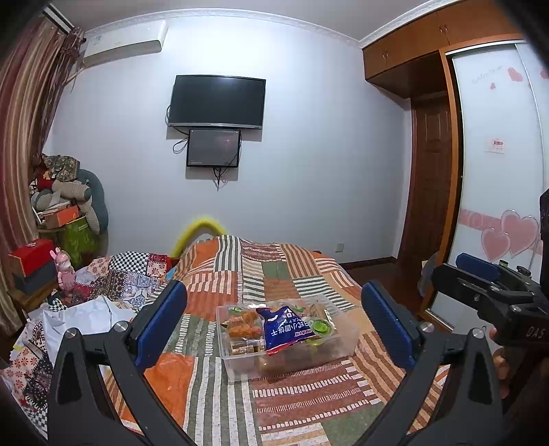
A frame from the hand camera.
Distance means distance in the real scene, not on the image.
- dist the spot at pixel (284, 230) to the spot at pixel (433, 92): 2.19 m
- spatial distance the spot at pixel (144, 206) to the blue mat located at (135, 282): no blue mat visible
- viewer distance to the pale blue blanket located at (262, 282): not in view
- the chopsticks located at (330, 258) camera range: no chopsticks visible
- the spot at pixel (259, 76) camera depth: 1.45 m
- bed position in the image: (271, 271)
